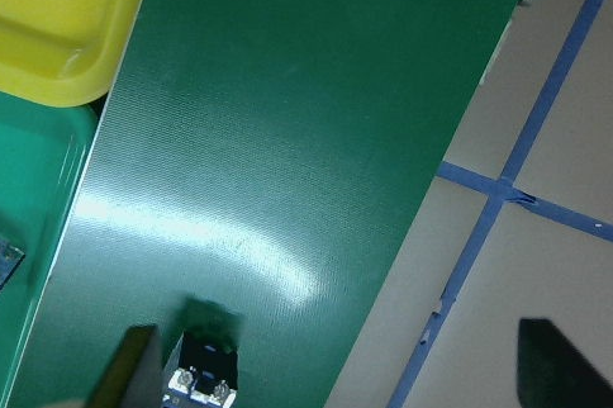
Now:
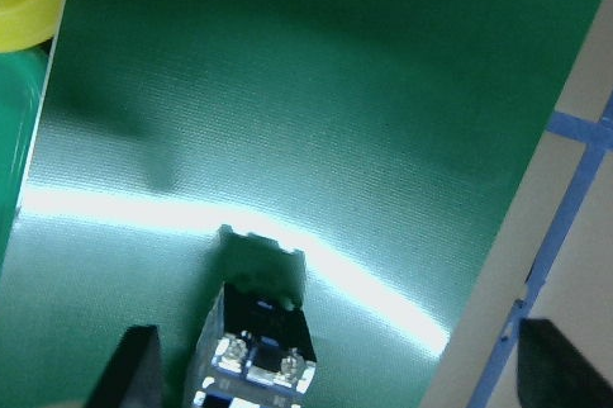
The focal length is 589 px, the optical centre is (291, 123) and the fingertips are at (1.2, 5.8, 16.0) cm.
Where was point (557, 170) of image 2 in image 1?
[466, 214]
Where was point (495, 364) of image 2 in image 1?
[415, 363]
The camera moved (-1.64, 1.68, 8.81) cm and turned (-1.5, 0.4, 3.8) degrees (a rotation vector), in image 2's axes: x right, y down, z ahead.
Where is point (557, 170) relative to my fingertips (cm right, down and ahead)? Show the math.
In image 1: (466, 214)
Lens distortion: small
Corrected for the turn = (466, 214) rotated by (1.5, -0.4, -3.8) degrees = (466, 187)
Parallax in x = 466 − 557 = -91 px
Pixels from centre = 466 − 291 = 175 px
Depth = (focal length × move right − pixels from centre × move ahead) / parallax = (589 × (-1.64) − 175 × 8.81) / (-91) = (-965.96 − 1541.75) / (-91) = -2507.71 / (-91) = 27.6 cm
Right of the camera = (x − centre x) × depth / focal length = (557 − 291) × 27.6 / 589 = 12.5 cm
Down from the camera = (y − centre y) × depth / focal length = (170 − 123) × 27.6 / 589 = 2.2 cm
From the fingertips = (right, down, depth) − fingertips = (12.5, 2.2, 27.6) − (1.2, 5.8, 16.0) = (11.3, -3.6, 11.6) cm
If I closed now, would that point be between the fingertips? no
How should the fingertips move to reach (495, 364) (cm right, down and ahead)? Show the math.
In image 1: (415, 363)
Lens distortion: small
Corrected for the turn = (415, 363) rotated by (1.5, -0.4, -3.8) degrees = (424, 336)
Parallax in x = 424 − 495 = -71 px
Pixels from centre = 424 − 291 = 133 px
Depth = (focal length × move right − pixels from centre × move ahead) / parallax = (589 × (-1.64) − 133 × 8.81) / (-71) = (-965.96 − 1171.73) / (-71) = -2137.69 / (-71) = 30.1 cm
Right of the camera = (x − centre x) × depth / focal length = (495 − 291) × 30.1 / 589 = 10.4 cm
Down from the camera = (y − centre y) × depth / focal length = (364 − 123) × 30.1 / 589 = 12.3 cm
From the fingertips = (right, down, depth) − fingertips = (10.4, 12.3, 30.1) − (1.2, 5.8, 16.0) = (9.2, 6.5, 14.1) cm
If I closed now, would that point be between the fingertips? no
